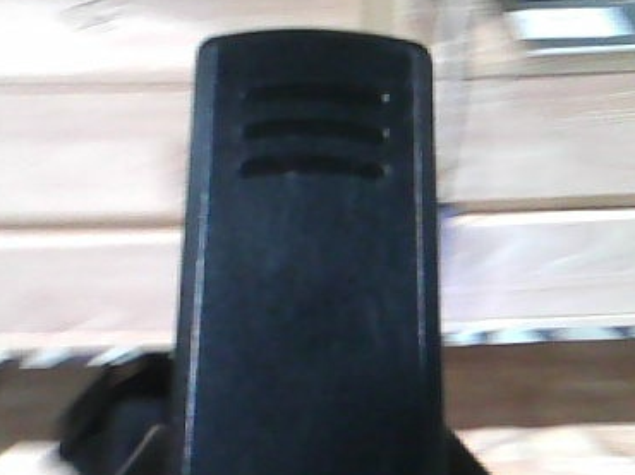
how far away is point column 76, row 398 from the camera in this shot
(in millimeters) Approximately 1230 mm.
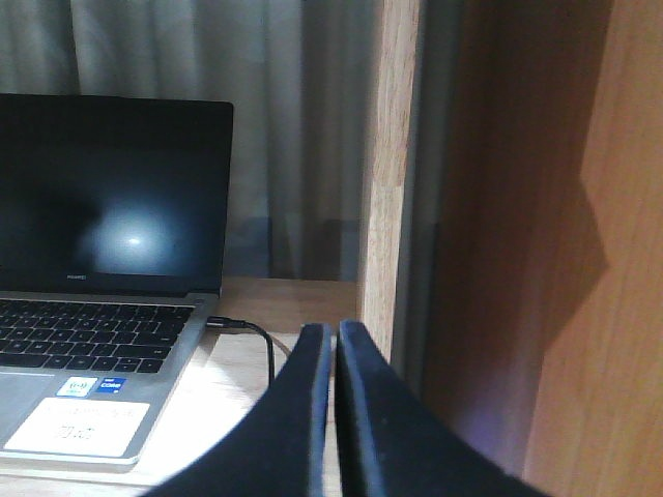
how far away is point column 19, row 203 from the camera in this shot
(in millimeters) Approximately 554 mm.
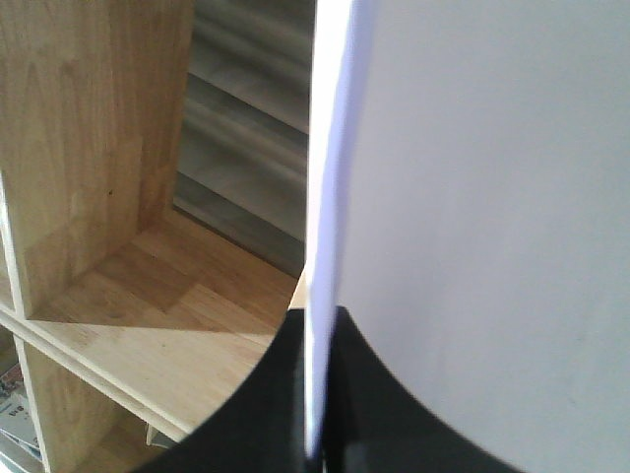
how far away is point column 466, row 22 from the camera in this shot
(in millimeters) Approximately 290 mm.
